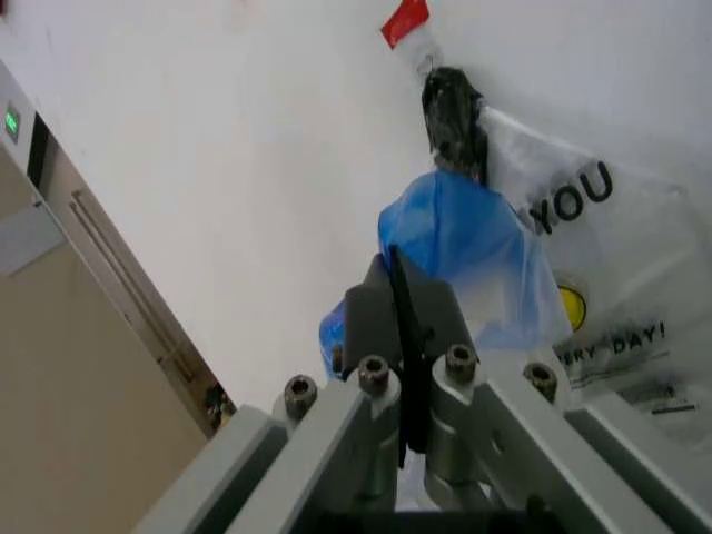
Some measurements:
1. How far away from the viewer does the spot at pixel <126, 339> sit? Give it in meters.
1.928
2. How far away from the viewer does the spot at pixel <322, 35> sit? Give it in meters.
0.488
3. How far away from the viewer does the spot at pixel <622, 174> sit? Give it in meters.
0.362
4. How far away from the viewer does the spot at pixel <250, 392> sit? Give it in meters.
0.874
5. How far away from the viewer does the spot at pixel <55, 79> sit? Give it in meters.
0.751
6. How far away from the viewer does the spot at pixel <649, 276> sit? Give it in meters.
0.372
7. From the camera, how far is the spot at pixel <246, 56>? Give it in meters.
0.549
8. Find the real distance, not the image one, between the spot at pixel <246, 56> and the spot at pixel <55, 79>. Give it in meters.
0.510
